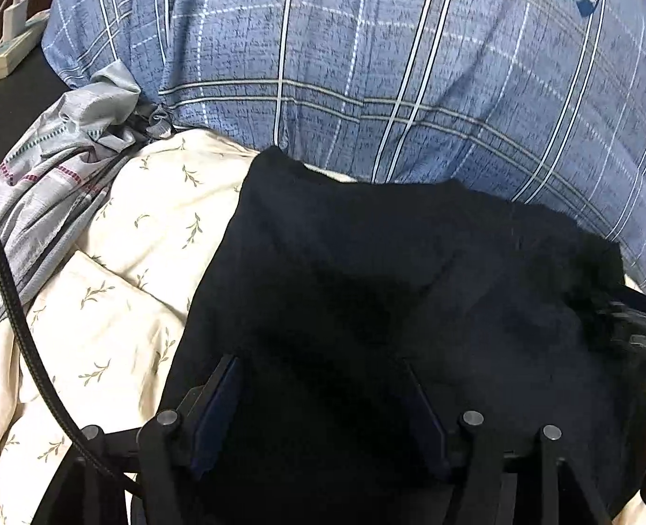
the spot at <204, 75> or the spot at <520, 295> in front = The spot at <520, 295>
the spot at <208, 88> vs the spot at <271, 354> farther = The spot at <208, 88>
Euclidean distance the spot at <520, 295> to the spot at <385, 155> = 15.6 centimetres
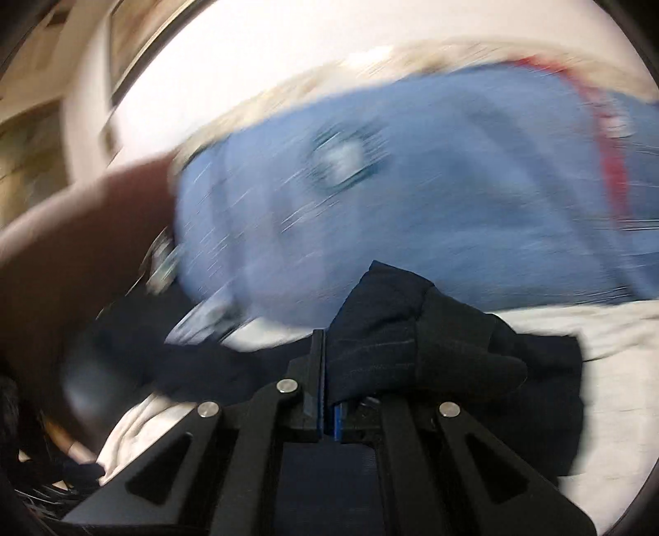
the spot at <439, 189> vs the spot at <218, 73> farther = The spot at <218, 73>
Euclidean distance the spot at <439, 189> to the spot at <534, 198> = 16.7 centimetres
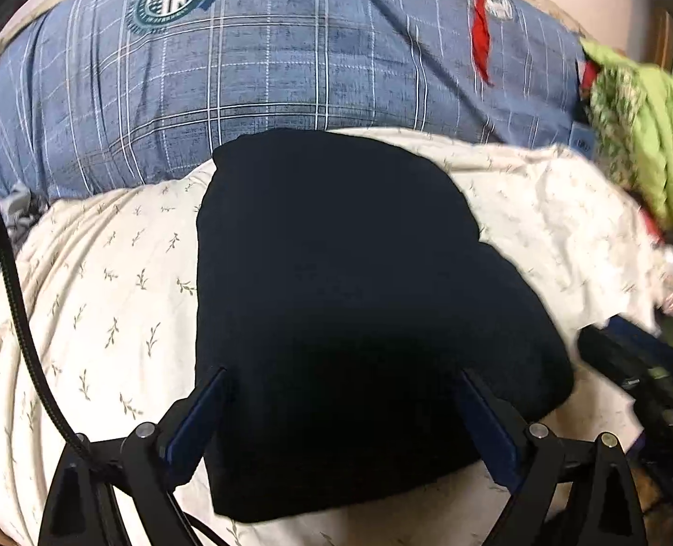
the spot at <332, 483> vs the spot at <388, 291> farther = The spot at <388, 291>
Euclidean distance the spot at <506, 88> to the spot at <278, 231> = 55.0 centimetres
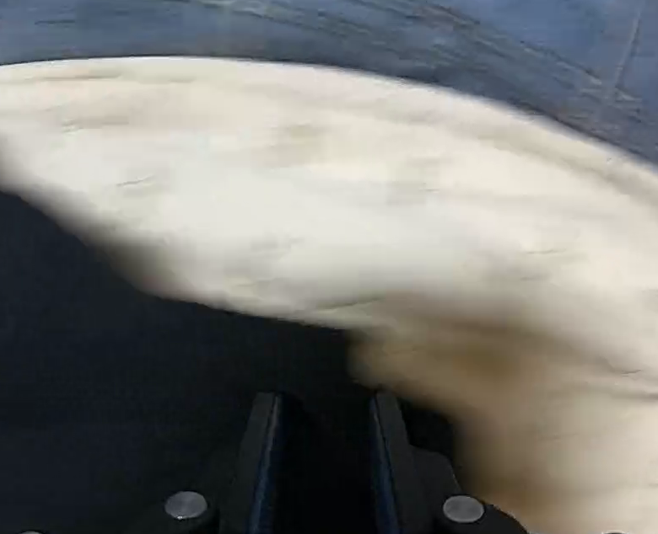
Euclidean distance the spot at <170, 122> to the spot at <471, 244> = 12.1 centimetres
